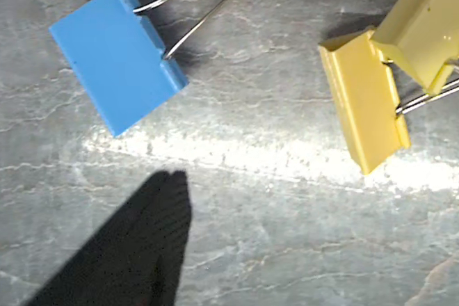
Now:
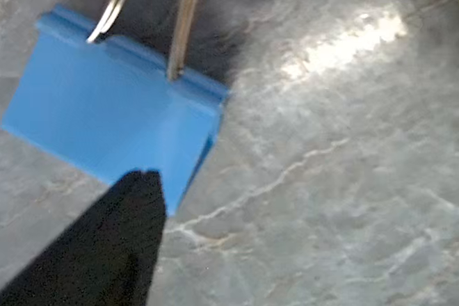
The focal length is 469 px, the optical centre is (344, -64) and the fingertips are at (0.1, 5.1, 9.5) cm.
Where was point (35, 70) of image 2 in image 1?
[92, 8]
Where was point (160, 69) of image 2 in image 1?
[161, 49]
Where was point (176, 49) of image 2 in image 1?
[175, 44]
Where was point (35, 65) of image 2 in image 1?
[94, 5]
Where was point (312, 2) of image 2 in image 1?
[258, 62]
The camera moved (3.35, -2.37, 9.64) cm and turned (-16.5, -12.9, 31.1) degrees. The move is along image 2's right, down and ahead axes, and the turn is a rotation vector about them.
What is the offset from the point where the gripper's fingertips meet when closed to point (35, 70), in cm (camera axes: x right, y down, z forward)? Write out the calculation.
Same point in image 1: (92, 8)
Lens distortion: small
With the camera's turn undone = (92, 8) rotated by (16.5, 12.9, -31.1) degrees = (247, -42)
Disparity in x = 247 - 35 = 212 px
Pixels from centre = 247 - 344 = -97 px
Depth = (focal length * move right - pixels from centre * move ahead) / disparity = (469 * 3.35 - (-97) * 9.64) / 212 = (1571.15 - (-935.08)) / 212 = 2506.23 / 212 = 11.8 cm
Right of the camera: about -7.8 cm
Down from the camera: about 3.2 cm
Offset = (right, down, depth) - fingertips = (-7.8, 3.2, 11.8) - (0.1, 5.1, 9.5) = (-7.9, -1.9, 2.3) cm
Is that point where the fingertips would close? no
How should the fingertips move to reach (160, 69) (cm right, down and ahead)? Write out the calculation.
Same point in image 1: (161, 49)
Lens distortion: small
With the camera's turn undone = (161, 49) rotated by (16.5, 12.9, -31.1) degrees = (317, -40)
Disparity in x = 317 - 160 = 157 px
Pixels from centre = 317 - 344 = -27 px
Depth = (focal length * move right - pixels from centre * move ahead) / disparity = (469 * 3.35 - (-27) * 9.64) / 157 = (1571.15 - (-260.28)) / 157 = 1831.43 / 157 = 11.7 cm
Right of the camera: about -4.6 cm
Down from the camera: about 3.1 cm
Offset = (right, down, depth) - fingertips = (-4.6, 3.1, 11.7) - (0.1, 5.1, 9.5) = (-4.7, -2.0, 2.2) cm
Is that point where the fingertips would close? no
